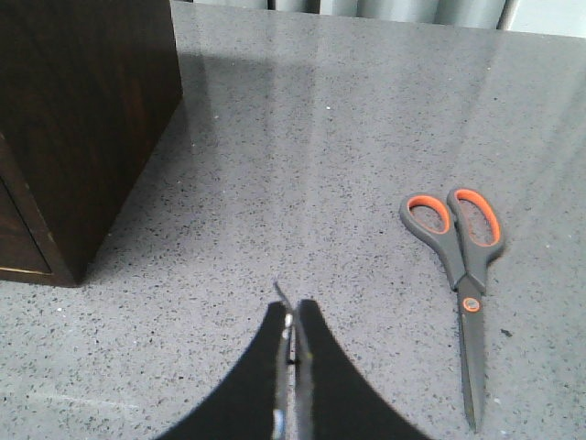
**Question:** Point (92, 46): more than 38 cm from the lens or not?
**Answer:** no

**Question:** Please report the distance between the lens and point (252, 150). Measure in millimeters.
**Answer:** about 423 mm

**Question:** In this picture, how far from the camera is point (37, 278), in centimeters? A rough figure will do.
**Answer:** about 30 cm

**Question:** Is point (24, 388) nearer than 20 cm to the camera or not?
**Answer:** no

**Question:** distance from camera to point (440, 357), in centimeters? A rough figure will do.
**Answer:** about 28 cm

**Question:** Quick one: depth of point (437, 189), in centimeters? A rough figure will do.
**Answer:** about 39 cm

